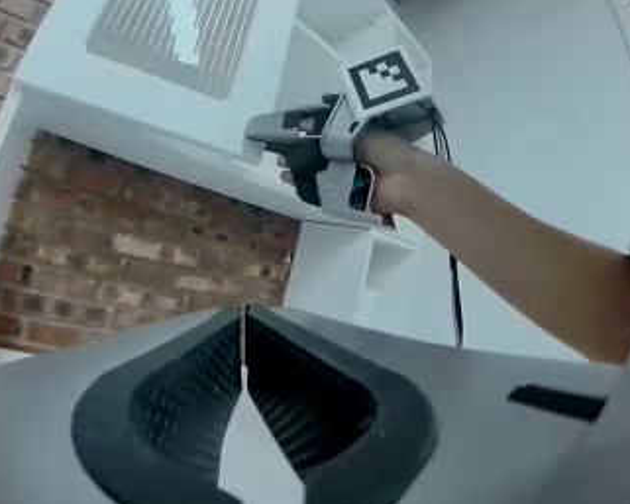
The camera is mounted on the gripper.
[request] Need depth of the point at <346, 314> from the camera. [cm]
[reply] The depth is 73.2 centimetres.
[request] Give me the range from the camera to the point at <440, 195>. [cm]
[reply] Depth: 25.4 centimetres.
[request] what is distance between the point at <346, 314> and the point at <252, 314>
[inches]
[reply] 25.5 inches
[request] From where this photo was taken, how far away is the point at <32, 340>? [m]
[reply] Estimated at 0.461 metres.
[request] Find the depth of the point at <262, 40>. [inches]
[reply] 12.9 inches or so.
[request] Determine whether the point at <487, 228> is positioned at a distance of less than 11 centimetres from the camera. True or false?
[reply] False
